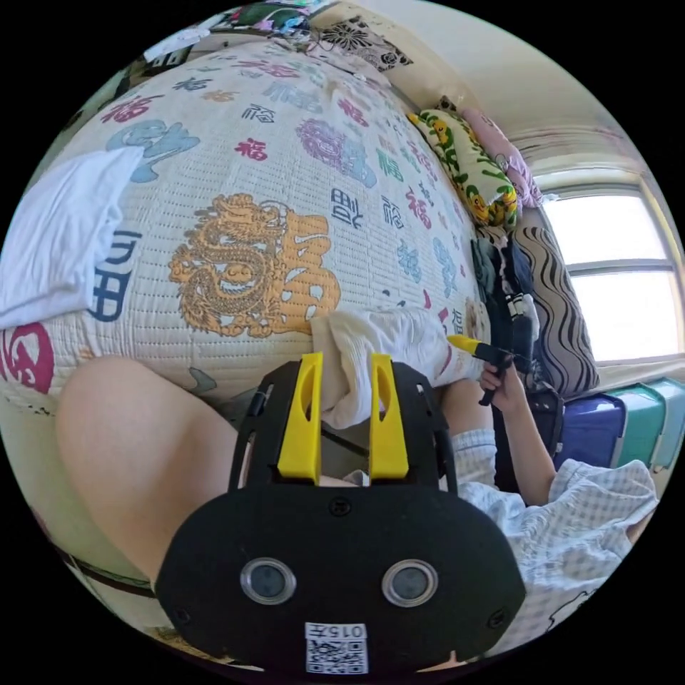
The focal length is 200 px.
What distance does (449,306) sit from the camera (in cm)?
42.5

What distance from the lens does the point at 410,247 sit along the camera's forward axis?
1.090ft

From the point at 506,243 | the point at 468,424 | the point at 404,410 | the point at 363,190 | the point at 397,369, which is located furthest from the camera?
the point at 506,243

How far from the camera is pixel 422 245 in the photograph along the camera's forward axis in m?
0.363

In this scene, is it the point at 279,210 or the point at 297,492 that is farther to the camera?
the point at 279,210

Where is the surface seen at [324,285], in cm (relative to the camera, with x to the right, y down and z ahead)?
(-2.2, -7.0, 21.1)

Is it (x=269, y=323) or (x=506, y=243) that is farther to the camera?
(x=506, y=243)

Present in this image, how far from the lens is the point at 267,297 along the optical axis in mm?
171

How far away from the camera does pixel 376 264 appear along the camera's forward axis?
27.0cm

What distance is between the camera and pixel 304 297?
19.4 centimetres

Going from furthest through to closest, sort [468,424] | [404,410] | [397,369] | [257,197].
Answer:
[468,424]
[257,197]
[397,369]
[404,410]

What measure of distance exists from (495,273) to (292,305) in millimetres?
870

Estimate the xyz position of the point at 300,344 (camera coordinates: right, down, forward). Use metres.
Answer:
(-0.043, -0.005, 0.192)

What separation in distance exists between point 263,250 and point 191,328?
9.7 centimetres

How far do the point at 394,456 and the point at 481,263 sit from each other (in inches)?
35.44

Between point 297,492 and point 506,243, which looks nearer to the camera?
point 297,492

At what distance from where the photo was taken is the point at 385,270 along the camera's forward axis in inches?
11.08

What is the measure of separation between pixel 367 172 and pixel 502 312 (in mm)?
534

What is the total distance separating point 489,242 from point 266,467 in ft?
3.381

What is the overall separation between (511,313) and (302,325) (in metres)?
0.620

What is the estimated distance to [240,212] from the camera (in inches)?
6.01

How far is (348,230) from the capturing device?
0.239 m

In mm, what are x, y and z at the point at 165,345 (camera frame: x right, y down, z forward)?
(-136, -3, 115)
